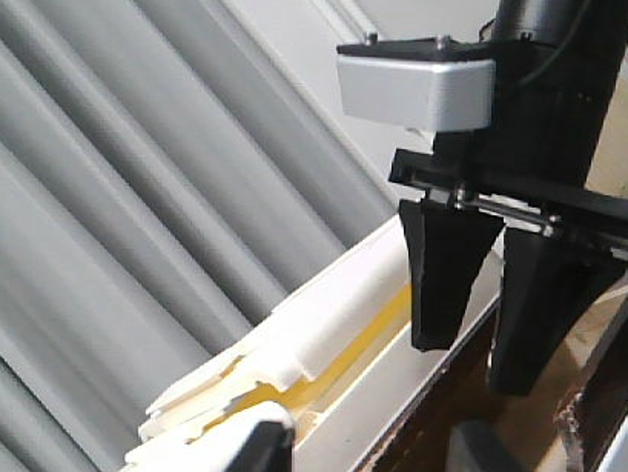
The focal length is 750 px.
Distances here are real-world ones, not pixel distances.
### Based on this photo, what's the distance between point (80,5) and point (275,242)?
40.2 cm

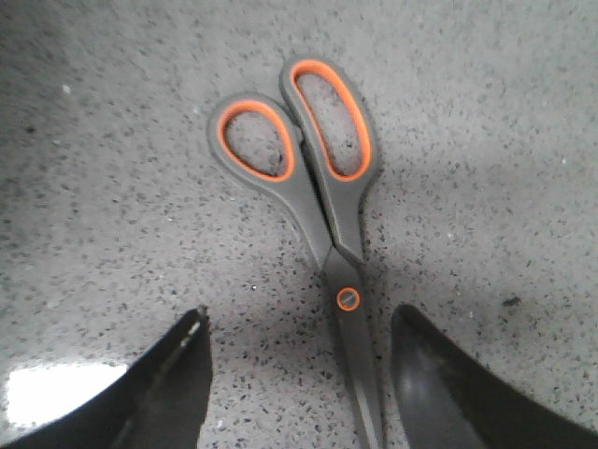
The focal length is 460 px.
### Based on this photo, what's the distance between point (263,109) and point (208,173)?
4.0 cm

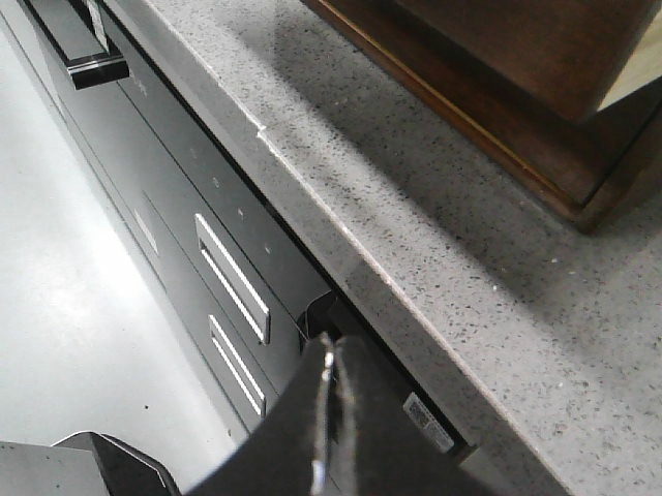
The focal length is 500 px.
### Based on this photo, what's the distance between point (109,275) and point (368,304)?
114.3 cm

